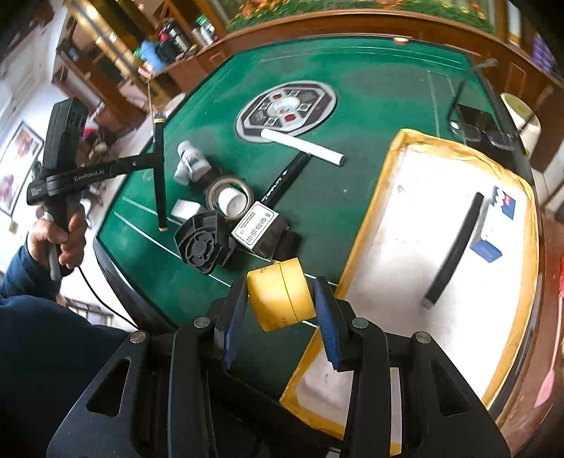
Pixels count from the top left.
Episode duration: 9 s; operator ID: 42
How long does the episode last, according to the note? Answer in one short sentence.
The episode lasts 9 seconds.
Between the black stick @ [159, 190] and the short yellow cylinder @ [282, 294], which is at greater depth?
the black stick
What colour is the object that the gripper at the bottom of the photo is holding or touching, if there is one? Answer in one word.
Yellow
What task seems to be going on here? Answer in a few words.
Moving items from the table into a tray
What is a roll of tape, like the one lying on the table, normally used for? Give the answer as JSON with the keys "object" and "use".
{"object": "roll of tape", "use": "sticking or sealing things together"}
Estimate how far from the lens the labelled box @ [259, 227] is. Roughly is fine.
22 centimetres
